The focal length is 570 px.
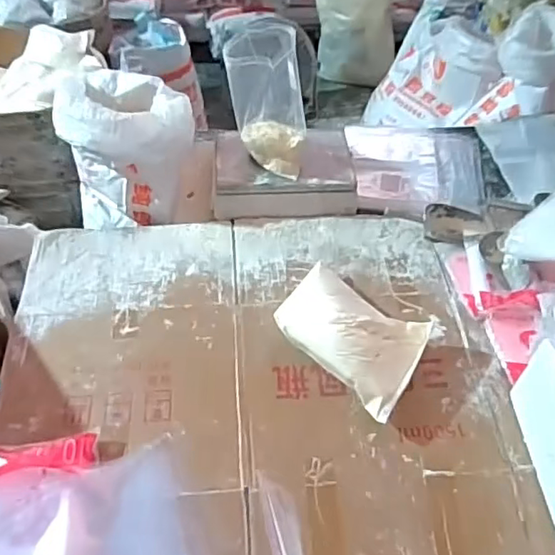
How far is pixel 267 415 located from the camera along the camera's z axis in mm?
1026

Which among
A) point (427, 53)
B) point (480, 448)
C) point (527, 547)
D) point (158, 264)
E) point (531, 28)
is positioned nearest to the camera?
point (527, 547)

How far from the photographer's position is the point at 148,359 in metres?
1.091

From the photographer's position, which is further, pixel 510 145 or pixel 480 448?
pixel 510 145

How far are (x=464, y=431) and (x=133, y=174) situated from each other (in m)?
0.859

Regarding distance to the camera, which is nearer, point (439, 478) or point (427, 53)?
point (439, 478)

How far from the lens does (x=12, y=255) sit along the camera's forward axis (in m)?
1.412

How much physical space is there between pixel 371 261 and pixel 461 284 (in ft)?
0.646

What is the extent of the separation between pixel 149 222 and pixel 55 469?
23.43 inches

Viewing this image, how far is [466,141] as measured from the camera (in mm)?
1516

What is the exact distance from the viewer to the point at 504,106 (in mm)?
1819

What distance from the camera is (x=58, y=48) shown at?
1.799 metres

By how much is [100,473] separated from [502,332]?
788 mm

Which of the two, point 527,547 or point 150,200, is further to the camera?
point 150,200

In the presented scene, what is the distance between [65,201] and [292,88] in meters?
0.887

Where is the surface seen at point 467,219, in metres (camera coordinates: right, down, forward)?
(0.454, -0.139, 1.352)

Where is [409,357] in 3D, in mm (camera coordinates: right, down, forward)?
(242, 146, 1042)

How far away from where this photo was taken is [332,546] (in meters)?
0.889

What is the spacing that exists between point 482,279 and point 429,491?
0.456 m

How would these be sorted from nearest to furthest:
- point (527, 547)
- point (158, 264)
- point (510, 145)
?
point (527, 547)
point (158, 264)
point (510, 145)

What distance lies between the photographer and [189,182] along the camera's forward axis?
139.8 cm

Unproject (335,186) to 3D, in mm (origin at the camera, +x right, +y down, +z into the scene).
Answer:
(132, -206, 1284)

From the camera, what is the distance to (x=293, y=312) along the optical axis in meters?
1.095
